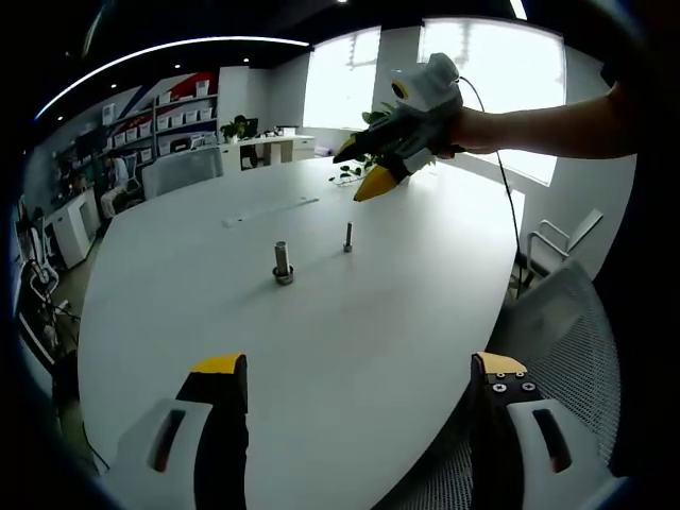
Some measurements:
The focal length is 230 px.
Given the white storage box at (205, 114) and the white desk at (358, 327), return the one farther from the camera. The white storage box
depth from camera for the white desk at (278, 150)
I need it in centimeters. 325.2 centimeters
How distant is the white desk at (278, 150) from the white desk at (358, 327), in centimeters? 372.8 centimeters
